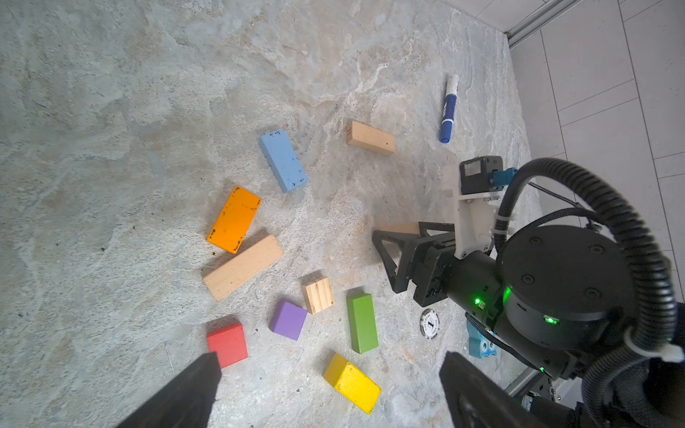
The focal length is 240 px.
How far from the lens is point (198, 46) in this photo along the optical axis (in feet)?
0.81

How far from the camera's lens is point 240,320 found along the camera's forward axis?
0.24 m

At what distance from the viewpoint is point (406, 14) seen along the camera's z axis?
423 mm

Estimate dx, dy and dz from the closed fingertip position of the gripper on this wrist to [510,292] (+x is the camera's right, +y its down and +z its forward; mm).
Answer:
(115, -13, 59)

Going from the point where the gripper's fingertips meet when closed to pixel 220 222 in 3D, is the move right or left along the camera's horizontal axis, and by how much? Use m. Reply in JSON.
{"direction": "left", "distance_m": 0.104}

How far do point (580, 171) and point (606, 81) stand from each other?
69.0 centimetres

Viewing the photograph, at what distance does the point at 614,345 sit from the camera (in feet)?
0.45

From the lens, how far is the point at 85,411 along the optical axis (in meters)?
0.18

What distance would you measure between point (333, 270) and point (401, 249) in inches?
3.34

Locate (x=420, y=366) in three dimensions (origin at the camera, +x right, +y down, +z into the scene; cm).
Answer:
(12.9, 18.6, 34.4)

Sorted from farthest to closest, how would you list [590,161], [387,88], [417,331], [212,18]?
[590,161]
[387,88]
[417,331]
[212,18]

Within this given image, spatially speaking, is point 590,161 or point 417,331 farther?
point 590,161

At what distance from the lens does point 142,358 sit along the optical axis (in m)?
0.20

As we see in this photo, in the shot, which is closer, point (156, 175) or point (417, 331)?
point (156, 175)

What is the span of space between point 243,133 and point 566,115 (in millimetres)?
766

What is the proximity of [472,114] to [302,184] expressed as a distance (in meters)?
0.43

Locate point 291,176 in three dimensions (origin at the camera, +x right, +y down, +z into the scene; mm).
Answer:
(-44, -54, 266)

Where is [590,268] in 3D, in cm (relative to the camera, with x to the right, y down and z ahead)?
(14.6, 2.1, 13.4)

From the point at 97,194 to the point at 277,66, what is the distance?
8.73 inches

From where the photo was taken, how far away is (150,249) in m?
0.21

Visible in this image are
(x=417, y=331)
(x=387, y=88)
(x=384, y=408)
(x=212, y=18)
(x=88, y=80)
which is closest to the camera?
(x=88, y=80)

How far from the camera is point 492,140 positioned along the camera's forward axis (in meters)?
0.52

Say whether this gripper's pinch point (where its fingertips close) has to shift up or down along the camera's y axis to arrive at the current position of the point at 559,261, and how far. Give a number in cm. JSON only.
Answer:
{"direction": "up", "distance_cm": 3.2}

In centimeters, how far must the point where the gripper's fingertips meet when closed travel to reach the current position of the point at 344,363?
18.9

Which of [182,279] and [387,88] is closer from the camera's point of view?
[182,279]

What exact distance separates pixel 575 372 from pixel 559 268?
0.09 m

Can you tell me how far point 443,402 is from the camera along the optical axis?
0.36m
